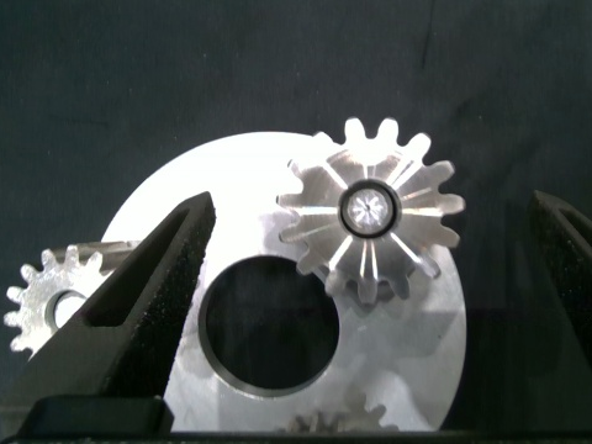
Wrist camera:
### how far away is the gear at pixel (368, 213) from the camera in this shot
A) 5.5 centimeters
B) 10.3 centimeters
B) 10.3 centimeters

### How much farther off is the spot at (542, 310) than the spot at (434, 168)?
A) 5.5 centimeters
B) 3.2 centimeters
B) 3.2 centimeters

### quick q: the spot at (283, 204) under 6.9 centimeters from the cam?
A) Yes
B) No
B) No

